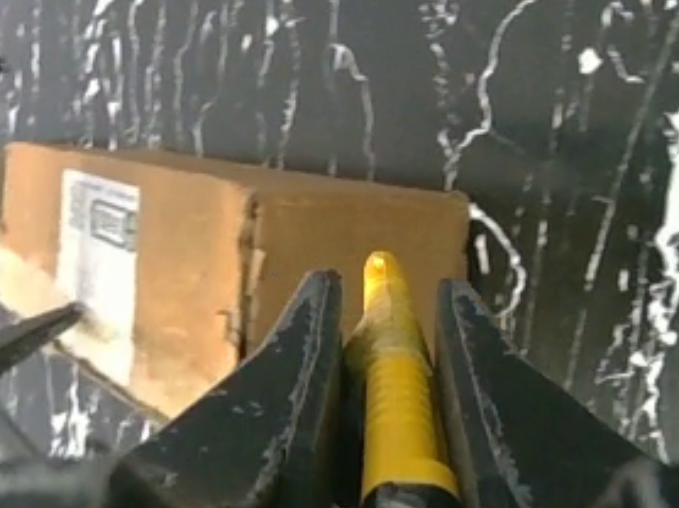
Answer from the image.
Going by depth from the camera, is the surface at column 250, row 269 the nearer one relative to the surface at column 418, row 86?

Yes

How much farther from the viewer is the surface at column 196, row 23 than the surface at column 299, row 426? Answer in a sentence.

How much farther the surface at column 196, row 23 is than the surface at column 299, row 426 from the camera: 348 millimetres.

camera distance: the surface at column 164, row 411 less than the surface at column 672, row 272?

No

If I'm looking through this camera, how far away is the surface at column 164, row 401? Answer in a sentence.

The surface at column 164, row 401 has a depth from the camera of 283 millimetres.

